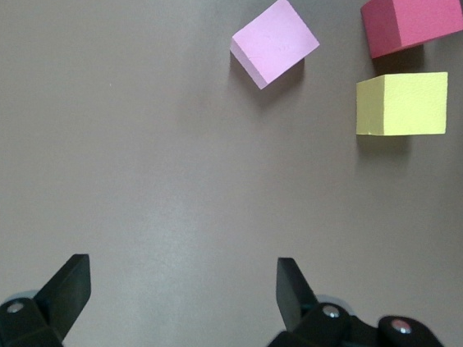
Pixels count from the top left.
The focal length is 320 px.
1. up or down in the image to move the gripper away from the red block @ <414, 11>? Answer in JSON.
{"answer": "down"}
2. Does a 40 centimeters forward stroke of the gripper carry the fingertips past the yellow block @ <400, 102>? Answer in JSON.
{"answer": true}
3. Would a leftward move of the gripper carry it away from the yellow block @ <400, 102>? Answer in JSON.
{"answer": true}
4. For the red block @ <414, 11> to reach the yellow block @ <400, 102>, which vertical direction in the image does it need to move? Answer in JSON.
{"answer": "down"}
